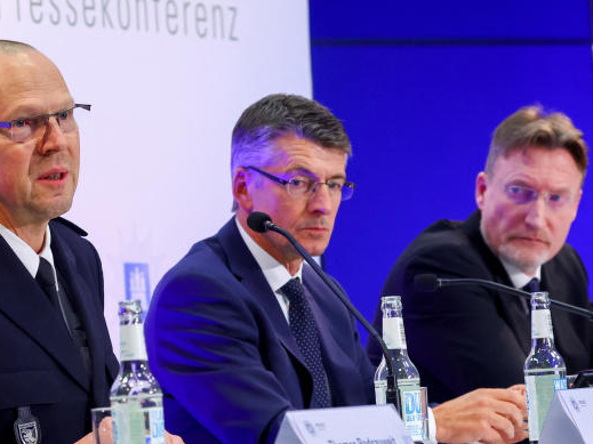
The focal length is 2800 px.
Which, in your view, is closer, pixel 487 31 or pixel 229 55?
pixel 229 55

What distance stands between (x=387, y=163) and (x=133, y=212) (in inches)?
121

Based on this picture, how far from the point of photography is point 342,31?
9.74 m

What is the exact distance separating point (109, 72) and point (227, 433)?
77.3 inches

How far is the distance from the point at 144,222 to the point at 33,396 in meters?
2.01

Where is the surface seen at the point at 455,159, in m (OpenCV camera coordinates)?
(0.57, -0.22, 9.95)

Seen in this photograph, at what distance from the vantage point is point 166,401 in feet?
17.7

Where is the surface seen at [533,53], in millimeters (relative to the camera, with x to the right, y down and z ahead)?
(866, -619, 10213)

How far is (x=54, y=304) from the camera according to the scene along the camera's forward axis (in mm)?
5128

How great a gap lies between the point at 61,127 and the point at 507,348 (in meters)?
1.46

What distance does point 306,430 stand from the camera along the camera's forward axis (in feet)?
10.4

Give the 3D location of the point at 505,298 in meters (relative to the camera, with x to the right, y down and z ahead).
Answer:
(0.50, 0.18, 6.64)

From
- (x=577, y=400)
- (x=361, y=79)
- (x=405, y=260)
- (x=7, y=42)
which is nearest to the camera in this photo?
(x=577, y=400)

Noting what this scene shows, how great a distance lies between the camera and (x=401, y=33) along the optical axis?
32.4 ft

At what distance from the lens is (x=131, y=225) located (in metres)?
6.78

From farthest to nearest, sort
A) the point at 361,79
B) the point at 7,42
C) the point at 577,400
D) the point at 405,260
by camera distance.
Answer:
the point at 361,79
the point at 405,260
the point at 7,42
the point at 577,400

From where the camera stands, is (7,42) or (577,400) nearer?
(577,400)

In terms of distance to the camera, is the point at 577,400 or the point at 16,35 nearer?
the point at 577,400

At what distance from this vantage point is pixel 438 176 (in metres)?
9.91

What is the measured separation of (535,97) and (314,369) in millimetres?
4789

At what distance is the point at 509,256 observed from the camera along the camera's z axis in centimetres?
689

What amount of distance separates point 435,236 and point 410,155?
2962mm

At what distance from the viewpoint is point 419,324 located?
6.54 m
